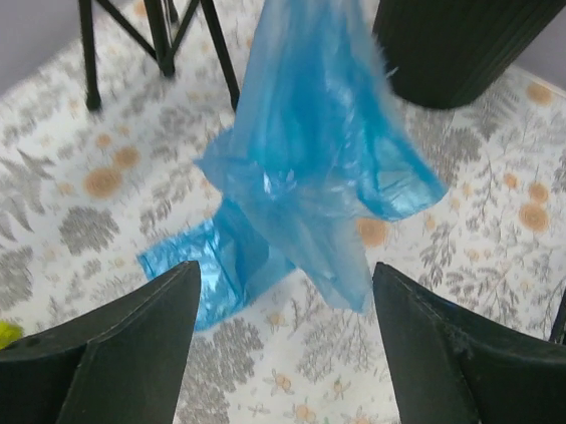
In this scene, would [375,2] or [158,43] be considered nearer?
[158,43]

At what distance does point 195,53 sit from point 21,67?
0.22 m

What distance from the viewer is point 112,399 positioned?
0.255 feet

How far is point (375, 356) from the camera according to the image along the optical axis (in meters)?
0.40

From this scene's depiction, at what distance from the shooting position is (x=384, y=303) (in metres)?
0.13

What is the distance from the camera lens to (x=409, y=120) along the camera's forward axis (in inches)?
21.25

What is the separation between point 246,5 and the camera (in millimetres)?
604

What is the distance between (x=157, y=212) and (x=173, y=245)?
46 mm

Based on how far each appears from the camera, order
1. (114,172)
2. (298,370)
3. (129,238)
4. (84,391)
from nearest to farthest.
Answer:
(84,391) → (298,370) → (129,238) → (114,172)

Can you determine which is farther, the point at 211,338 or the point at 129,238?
the point at 129,238

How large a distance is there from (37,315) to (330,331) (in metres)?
0.30

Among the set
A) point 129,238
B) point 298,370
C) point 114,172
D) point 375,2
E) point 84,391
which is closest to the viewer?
point 84,391

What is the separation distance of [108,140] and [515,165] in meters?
0.53

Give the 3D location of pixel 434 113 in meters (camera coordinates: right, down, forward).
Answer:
(0.211, -0.137, 0.549)

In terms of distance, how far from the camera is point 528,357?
0.06 m

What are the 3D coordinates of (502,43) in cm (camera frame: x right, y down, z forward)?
(24.6, -18.9, 43.7)

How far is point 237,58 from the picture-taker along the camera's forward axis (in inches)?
21.94

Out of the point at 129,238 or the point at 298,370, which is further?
the point at 129,238

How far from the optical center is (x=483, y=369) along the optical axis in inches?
2.58

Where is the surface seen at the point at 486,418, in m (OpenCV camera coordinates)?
(0.035, 0.035, 0.065)

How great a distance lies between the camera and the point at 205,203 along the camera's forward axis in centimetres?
45.8

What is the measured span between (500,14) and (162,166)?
40.4cm

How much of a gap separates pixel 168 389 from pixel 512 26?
0.48 meters
